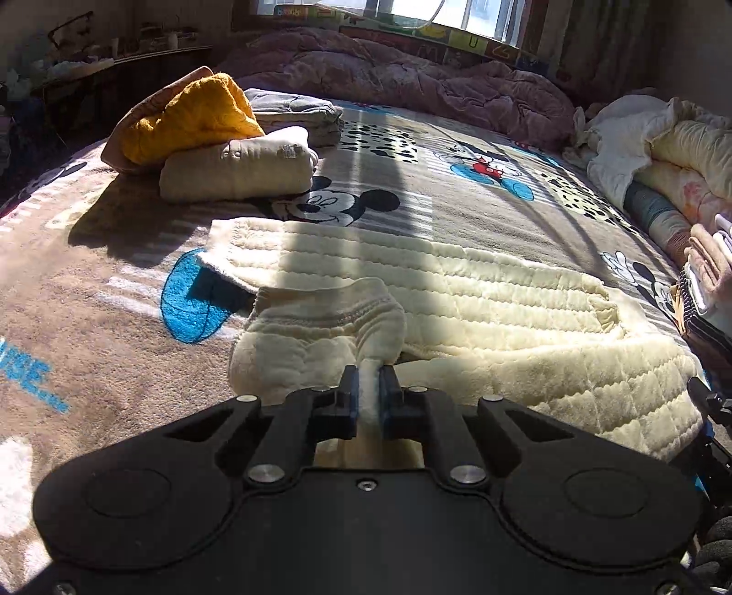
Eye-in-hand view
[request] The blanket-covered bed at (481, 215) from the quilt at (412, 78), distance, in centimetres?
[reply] ~100.3 centimetres
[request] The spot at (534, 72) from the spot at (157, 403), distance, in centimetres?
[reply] ~182.9 centimetres
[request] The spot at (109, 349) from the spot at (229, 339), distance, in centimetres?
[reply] ~10.0 centimetres
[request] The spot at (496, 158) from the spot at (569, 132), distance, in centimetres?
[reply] ~64.2 centimetres
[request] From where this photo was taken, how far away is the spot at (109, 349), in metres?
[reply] ~0.200 metres
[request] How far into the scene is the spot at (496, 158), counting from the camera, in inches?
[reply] ~31.4 inches
